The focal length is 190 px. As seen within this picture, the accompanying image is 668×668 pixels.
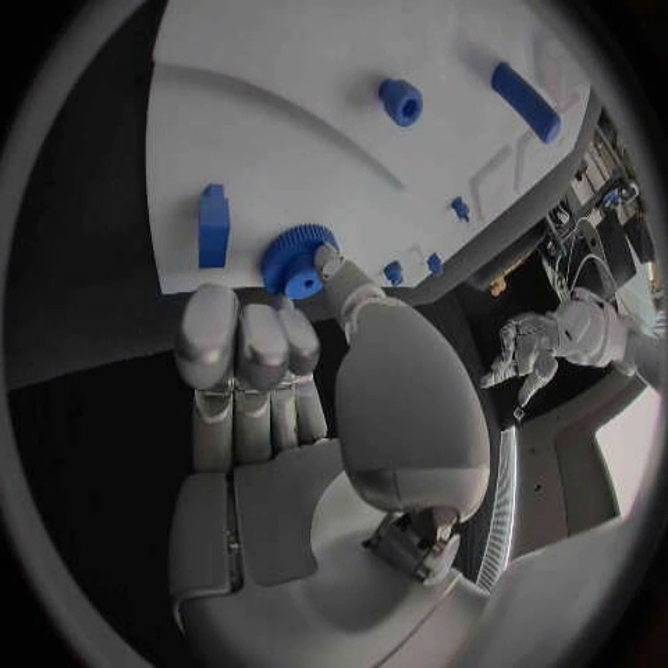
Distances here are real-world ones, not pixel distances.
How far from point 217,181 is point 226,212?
0.019 metres

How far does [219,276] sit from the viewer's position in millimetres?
116

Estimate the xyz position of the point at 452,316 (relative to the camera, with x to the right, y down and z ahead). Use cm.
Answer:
(130.4, -14.0, 170.7)

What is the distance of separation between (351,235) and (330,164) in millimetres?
62

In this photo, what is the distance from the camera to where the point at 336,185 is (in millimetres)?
97

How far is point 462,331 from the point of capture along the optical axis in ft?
5.913

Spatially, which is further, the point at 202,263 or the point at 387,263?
the point at 387,263

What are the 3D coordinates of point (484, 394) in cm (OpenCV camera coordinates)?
(186.2, 58.2, 172.4)

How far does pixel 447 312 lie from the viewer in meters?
1.614

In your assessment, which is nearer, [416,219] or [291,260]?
[291,260]

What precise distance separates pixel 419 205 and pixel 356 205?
6.5cm

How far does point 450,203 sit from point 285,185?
162mm

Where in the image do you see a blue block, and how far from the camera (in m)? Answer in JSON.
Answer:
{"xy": [212, 227], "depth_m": 0.059}

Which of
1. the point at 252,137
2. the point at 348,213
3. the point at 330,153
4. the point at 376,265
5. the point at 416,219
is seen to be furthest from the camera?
the point at 376,265

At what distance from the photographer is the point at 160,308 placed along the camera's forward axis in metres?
0.115

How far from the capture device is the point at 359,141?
72mm

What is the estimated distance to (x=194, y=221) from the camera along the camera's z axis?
0.248 feet

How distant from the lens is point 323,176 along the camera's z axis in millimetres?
89
